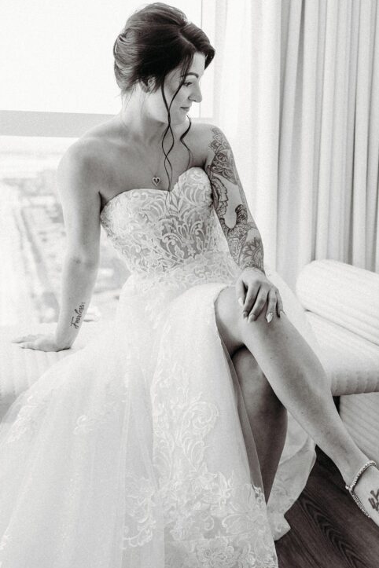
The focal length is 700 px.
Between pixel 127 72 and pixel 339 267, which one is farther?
pixel 339 267

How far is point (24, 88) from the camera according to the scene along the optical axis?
2500 mm

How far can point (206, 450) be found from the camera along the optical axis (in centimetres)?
148

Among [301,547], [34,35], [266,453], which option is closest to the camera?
[266,453]

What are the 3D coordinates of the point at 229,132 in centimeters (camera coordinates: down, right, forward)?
(-58, 15, 267)

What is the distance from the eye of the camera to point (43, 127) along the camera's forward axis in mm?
2526

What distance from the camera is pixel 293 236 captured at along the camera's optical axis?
2.73 meters

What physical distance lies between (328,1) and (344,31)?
0.40 ft

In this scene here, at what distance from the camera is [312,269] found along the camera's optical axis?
2.58m

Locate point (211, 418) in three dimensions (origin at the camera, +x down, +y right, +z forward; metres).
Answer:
(0.29, 0.05, 1.50)

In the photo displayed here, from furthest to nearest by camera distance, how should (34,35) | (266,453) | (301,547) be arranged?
(34,35)
(301,547)
(266,453)

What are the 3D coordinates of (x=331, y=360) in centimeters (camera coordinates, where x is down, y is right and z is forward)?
(23, 43, 209)

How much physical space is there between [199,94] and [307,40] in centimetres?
87

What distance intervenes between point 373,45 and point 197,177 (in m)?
1.18

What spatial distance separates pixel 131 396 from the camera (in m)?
1.59

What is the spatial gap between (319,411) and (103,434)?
18.7 inches

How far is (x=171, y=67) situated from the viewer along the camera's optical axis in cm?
184

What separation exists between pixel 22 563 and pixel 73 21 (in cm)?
187

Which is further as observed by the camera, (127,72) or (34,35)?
(34,35)

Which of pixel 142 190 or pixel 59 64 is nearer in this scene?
pixel 142 190

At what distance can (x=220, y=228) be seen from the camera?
203 centimetres

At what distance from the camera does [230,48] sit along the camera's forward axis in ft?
8.68

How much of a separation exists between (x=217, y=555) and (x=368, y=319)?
99 centimetres
